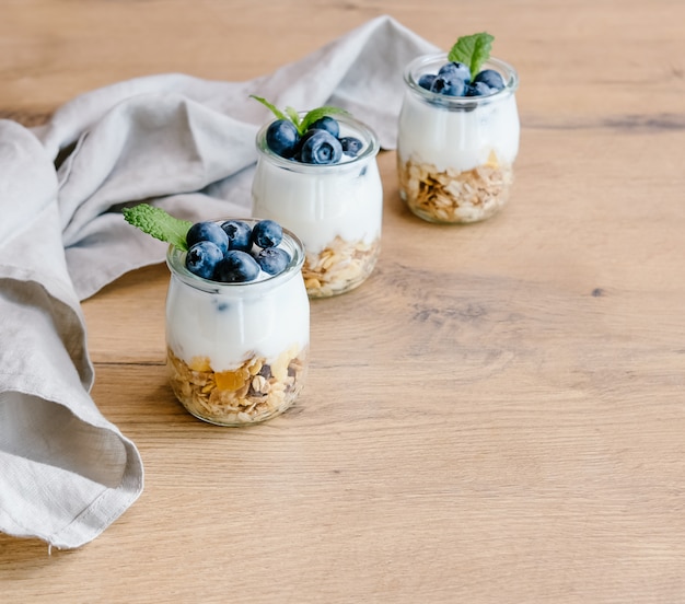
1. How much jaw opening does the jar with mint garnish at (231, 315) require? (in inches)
2.6 inches
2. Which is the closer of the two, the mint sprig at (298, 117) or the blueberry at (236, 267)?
The blueberry
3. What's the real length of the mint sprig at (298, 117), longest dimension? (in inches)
2.0 inches
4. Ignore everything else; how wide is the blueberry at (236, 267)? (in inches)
0.8 inches
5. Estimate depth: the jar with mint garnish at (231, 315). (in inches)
28.3 inches
